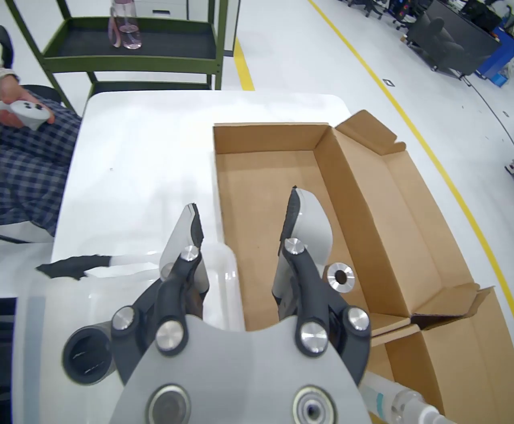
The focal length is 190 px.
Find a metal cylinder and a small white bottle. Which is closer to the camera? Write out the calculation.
Metal cylinder: at (339, 276), depth ≈ 25.1 cm
Small white bottle: at (393, 402), depth ≈ 16.0 cm
Depths: 16.0 < 25.1
Closer to the camera: small white bottle
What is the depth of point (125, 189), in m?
0.315
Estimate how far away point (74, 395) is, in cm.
19.7
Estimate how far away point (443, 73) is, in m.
2.377
